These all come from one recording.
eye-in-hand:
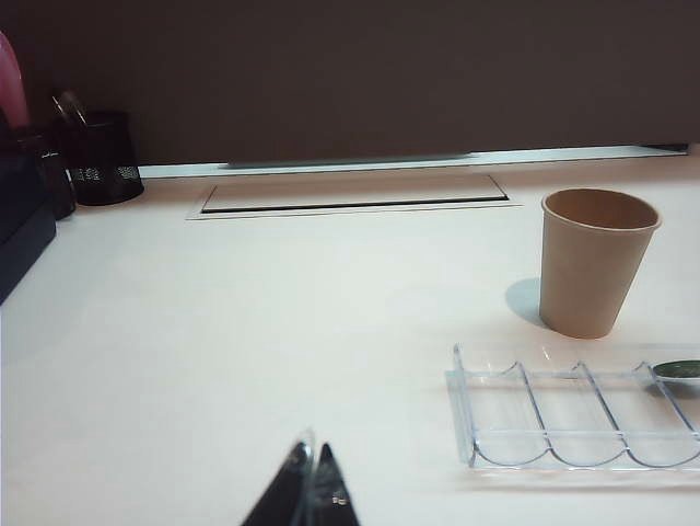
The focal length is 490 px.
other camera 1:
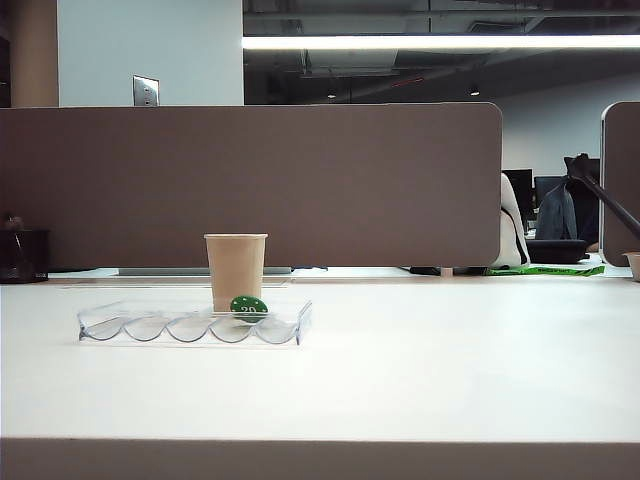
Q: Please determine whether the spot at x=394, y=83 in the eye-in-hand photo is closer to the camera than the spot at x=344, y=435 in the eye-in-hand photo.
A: No.
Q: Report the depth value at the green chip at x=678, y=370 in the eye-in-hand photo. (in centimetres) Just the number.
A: 31.3
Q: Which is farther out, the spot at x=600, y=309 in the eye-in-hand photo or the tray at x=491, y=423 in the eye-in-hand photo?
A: spot at x=600, y=309 in the eye-in-hand photo
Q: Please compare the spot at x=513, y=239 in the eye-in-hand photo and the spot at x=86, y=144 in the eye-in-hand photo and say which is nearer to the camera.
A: spot at x=513, y=239 in the eye-in-hand photo
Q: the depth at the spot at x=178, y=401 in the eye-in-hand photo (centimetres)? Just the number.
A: 32.1
